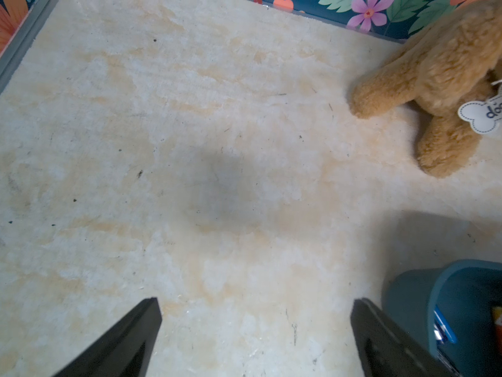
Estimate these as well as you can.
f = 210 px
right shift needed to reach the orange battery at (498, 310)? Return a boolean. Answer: true
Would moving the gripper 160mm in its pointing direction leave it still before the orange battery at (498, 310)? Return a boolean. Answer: false
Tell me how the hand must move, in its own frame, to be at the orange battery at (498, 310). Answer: 245mm to the right / 115mm down / 78mm forward
